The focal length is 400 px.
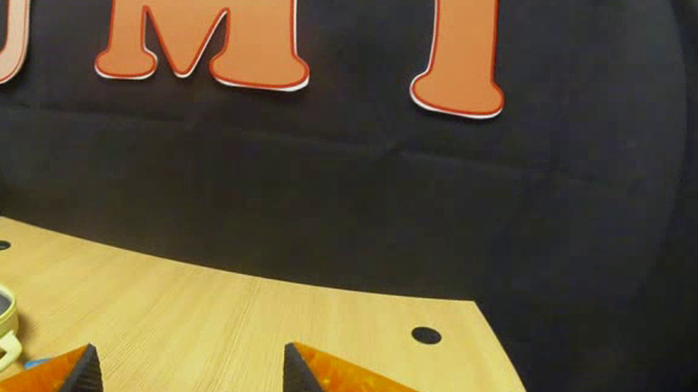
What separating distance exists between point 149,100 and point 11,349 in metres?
0.468

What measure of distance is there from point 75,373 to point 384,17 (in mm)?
568

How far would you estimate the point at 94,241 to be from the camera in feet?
2.168

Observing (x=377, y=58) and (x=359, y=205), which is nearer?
(x=377, y=58)

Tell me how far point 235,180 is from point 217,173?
32mm

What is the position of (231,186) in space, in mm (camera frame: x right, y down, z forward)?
(-188, -16, 603)

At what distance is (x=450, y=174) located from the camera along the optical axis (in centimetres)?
60.1

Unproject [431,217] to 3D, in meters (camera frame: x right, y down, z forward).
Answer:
(0.139, 0.039, 0.633)

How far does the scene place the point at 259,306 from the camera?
602mm

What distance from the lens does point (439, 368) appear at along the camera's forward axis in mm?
518

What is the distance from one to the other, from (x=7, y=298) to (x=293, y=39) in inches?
22.42

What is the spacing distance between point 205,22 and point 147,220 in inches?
16.27

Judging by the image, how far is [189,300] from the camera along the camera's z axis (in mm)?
570

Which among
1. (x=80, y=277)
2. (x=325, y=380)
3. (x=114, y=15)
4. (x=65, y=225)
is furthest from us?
(x=65, y=225)

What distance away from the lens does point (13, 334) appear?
0.999 ft

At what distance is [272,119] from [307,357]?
1.538 feet

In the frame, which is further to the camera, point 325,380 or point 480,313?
point 480,313

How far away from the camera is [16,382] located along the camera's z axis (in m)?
0.079

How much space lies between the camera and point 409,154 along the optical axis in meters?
0.585

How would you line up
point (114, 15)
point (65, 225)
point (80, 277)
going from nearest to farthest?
point (114, 15), point (80, 277), point (65, 225)

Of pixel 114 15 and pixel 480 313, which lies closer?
pixel 114 15

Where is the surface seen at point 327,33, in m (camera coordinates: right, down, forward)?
(-0.013, -0.258, 0.509)

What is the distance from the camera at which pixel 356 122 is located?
562 millimetres
